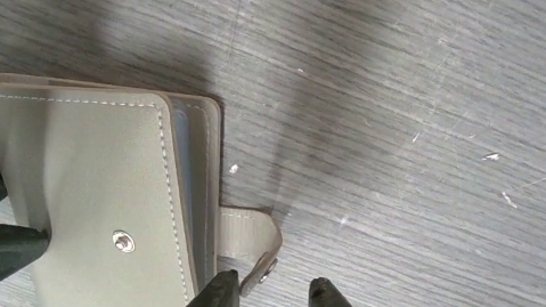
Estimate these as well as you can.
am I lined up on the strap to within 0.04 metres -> yes
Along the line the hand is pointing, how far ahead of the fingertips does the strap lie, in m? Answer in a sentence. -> Projected onto the approach axis, the distance from the fingertips to the strap comes to 0.035 metres.
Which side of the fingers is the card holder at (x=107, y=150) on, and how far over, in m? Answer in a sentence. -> Measured sideways from the fingers, the position of the card holder is 0.052 metres left.
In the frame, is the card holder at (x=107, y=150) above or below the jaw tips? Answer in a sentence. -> In the frame, the card holder at (x=107, y=150) is above the jaw tips.
